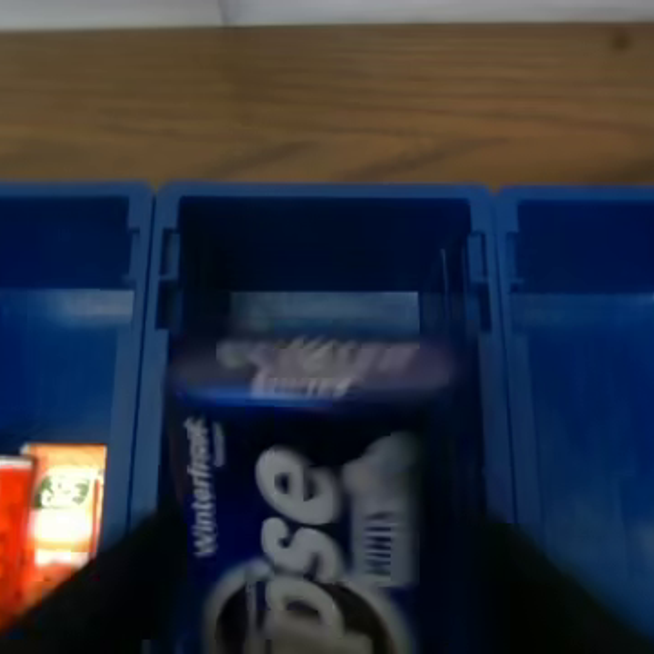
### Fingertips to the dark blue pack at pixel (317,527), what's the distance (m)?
About 0.029 m.

